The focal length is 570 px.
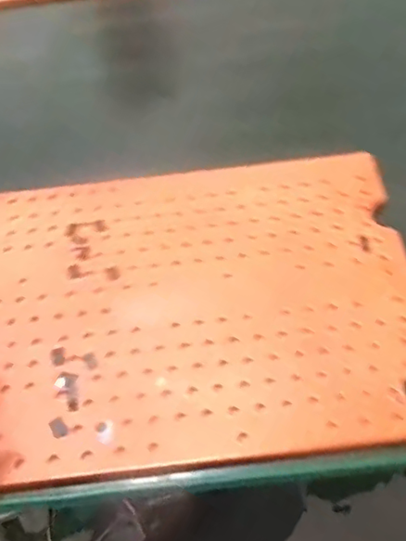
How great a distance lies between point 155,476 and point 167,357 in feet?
0.284

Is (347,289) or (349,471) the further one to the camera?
(347,289)

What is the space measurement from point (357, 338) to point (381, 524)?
87.8 centimetres

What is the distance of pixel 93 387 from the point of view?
425mm

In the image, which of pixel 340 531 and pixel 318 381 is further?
pixel 340 531

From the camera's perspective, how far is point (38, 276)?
19.57 inches

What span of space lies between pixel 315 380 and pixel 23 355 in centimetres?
22.4

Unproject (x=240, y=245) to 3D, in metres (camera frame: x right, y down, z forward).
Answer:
(0.033, -0.021, 0.487)

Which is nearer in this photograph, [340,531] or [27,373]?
[27,373]

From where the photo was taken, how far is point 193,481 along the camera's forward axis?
1.260 feet

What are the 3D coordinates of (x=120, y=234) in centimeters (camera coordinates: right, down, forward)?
(-7.3, -3.2, 51.2)

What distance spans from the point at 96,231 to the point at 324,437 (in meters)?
0.268

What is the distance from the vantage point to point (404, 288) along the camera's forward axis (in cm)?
43.9

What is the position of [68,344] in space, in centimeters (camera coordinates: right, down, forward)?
(-10.4, 5.8, 44.9)

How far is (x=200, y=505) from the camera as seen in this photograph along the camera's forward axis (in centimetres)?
56.0

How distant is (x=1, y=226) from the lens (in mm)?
535

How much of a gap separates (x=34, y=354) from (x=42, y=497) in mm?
108

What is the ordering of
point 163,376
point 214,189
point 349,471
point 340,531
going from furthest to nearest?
point 340,531
point 214,189
point 163,376
point 349,471

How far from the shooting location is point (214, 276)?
1.546 ft

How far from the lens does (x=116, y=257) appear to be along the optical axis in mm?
496

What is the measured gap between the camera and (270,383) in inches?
16.09

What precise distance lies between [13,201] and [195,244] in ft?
0.616

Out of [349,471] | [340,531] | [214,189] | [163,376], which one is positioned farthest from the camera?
[340,531]
